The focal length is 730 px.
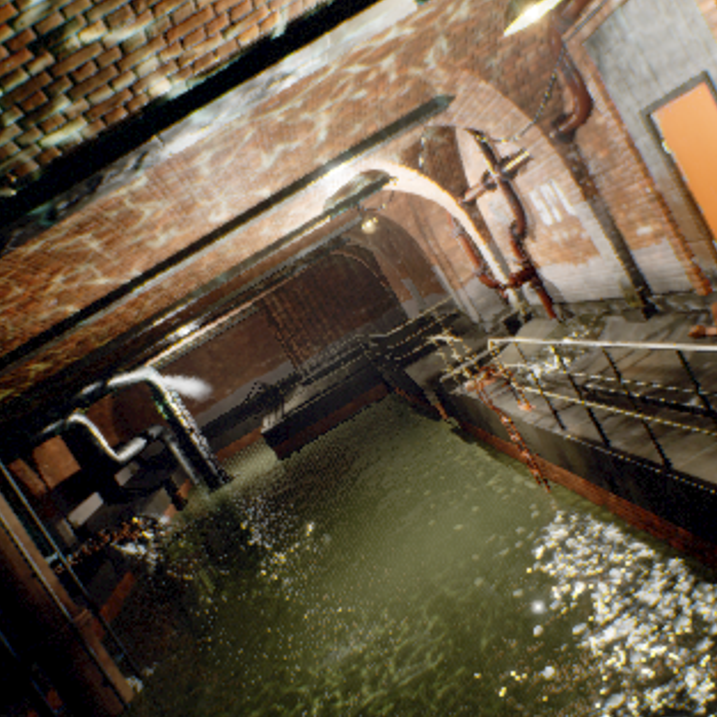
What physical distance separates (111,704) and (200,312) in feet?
33.9

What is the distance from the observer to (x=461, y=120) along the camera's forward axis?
1071cm

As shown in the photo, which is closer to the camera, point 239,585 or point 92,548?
point 92,548

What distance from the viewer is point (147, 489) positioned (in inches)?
1190

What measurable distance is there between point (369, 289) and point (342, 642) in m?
14.6

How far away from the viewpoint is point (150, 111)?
181 inches

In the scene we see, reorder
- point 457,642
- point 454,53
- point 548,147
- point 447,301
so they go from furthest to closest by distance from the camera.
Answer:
1. point 447,301
2. point 457,642
3. point 548,147
4. point 454,53

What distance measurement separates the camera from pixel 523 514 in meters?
15.5

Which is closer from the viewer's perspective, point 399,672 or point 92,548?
point 399,672

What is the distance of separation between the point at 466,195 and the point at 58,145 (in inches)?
439

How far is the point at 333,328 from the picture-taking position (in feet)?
97.4

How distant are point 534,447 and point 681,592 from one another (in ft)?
9.86

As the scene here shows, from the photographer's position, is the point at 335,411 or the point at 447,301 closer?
the point at 447,301

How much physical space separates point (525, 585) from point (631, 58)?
458 inches

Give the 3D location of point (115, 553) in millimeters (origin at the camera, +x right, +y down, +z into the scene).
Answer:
(-6914, 5559, 20261)

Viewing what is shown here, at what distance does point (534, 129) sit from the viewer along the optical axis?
9861 millimetres

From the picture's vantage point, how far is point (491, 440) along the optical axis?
14.2 meters

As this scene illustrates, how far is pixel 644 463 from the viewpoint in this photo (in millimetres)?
7077

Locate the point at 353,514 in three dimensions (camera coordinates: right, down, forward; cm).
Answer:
(-21, 597, 2758)

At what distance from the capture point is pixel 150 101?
4515 millimetres

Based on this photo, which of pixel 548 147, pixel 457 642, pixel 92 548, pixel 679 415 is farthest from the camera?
pixel 92 548

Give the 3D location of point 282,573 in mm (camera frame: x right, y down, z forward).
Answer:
(-2935, 8314, 27632)

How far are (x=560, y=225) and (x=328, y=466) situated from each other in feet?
57.5
